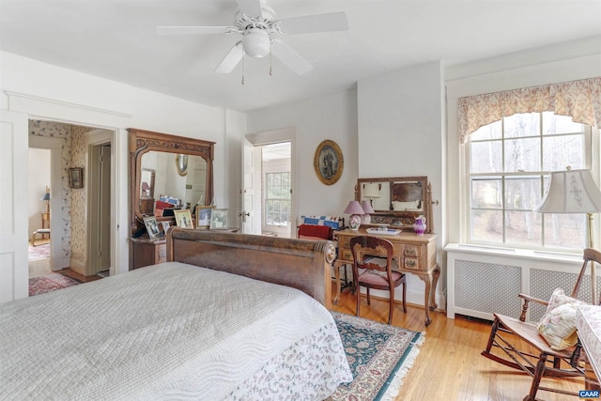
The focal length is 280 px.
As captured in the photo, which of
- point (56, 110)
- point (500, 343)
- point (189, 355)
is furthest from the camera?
point (56, 110)

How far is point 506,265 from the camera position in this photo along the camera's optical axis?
2.55 meters

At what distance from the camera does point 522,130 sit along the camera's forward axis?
281cm

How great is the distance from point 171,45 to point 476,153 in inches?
127

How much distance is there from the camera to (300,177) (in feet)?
13.8

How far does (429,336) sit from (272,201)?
4.95 metres

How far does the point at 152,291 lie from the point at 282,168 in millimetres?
5339

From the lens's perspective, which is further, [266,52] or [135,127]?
[135,127]

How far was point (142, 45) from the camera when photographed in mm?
2535

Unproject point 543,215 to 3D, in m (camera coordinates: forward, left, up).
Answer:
(2.71, -2.33, -0.14)

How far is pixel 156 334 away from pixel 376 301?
264 centimetres

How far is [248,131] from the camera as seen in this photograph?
190 inches

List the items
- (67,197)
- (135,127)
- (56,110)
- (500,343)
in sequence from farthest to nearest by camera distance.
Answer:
(67,197)
(135,127)
(56,110)
(500,343)

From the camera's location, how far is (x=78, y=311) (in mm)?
1287

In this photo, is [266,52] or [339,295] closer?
[266,52]

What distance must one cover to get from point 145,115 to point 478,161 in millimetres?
4024

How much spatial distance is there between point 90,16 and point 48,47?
2.74 feet

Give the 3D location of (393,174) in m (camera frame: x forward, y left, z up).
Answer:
(3.21, -1.06, 0.30)

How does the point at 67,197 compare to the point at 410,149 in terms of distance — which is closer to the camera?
the point at 410,149

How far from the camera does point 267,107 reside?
452cm

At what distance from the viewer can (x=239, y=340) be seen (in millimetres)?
1108

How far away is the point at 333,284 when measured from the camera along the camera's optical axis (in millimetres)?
3746

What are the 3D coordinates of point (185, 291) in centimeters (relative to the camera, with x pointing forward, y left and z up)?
(152, 62, -49)
